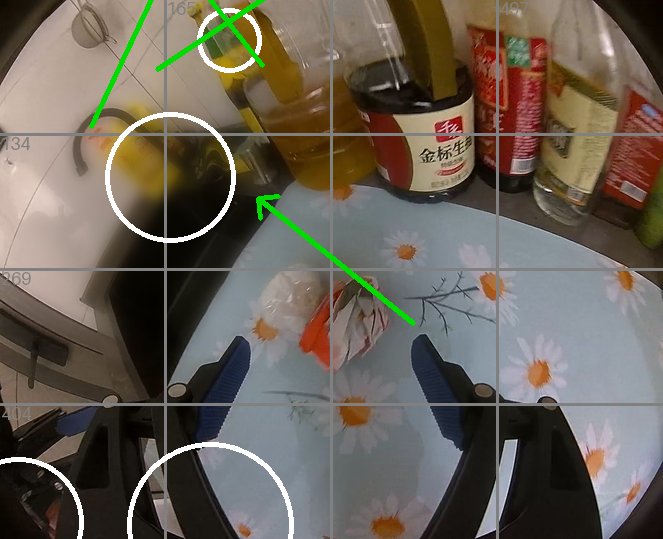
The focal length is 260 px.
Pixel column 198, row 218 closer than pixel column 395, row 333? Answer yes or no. no
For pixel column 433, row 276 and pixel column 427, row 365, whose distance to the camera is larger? pixel column 433, row 276
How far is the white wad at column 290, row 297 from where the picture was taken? approximately 178 mm
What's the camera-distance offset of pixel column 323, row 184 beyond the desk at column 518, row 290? approximately 115 mm
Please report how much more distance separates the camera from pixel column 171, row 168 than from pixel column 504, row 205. approximately 304 mm
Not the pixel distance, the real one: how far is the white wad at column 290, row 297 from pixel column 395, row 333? approximately 79 mm
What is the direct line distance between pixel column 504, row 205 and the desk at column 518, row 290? approximately 82 mm
